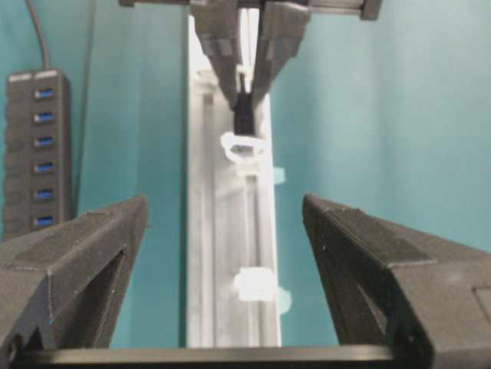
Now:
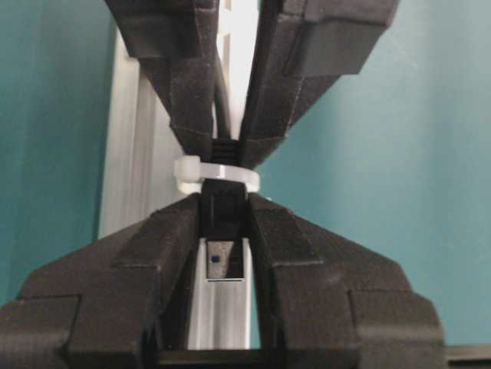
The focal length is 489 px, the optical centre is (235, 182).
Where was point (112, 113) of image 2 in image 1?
[190, 121]
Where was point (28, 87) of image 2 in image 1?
[137, 112]
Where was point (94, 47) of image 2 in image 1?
[174, 87]
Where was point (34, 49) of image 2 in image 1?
[139, 91]
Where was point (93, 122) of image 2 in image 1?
[177, 130]
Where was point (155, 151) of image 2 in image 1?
[215, 140]
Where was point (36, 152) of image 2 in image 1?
[145, 149]
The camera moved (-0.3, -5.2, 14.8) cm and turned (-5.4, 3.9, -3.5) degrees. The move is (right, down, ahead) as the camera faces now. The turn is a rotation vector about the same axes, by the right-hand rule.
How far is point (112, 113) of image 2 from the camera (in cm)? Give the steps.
Same point in image 1: (190, 121)
Lens distortion: small
Without the rotation = (190, 121) rotated by (5.4, -3.9, 3.5) degrees = (160, 69)
Disparity in x = 160 - 112 = 48 px
Pixels from centre = 160 - 235 = -75 px
Depth = (focal length × move right - pixels from centre × move ahead) / disparity = (489 × (-0.3) - (-75) × 14.8) / 48 = (-146.7 - (-1110)) / 48 = 963.3 / 48 = 20.1 cm
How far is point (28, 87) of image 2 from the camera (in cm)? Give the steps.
Same point in image 1: (137, 112)
Lens distortion: small
Without the rotation = (137, 112) rotated by (5.4, -3.9, 3.5) degrees = (106, 56)
Disparity in x = 106 - 28 = 78 px
Pixels from centre = 106 - 235 = -129 px
Depth = (focal length × move right - pixels from centre × move ahead) / disparity = (489 × (-0.3) - (-129) × 14.8) / 78 = (-146.7 - (-1909.2)) / 78 = 1762.5 / 78 = 22.6 cm
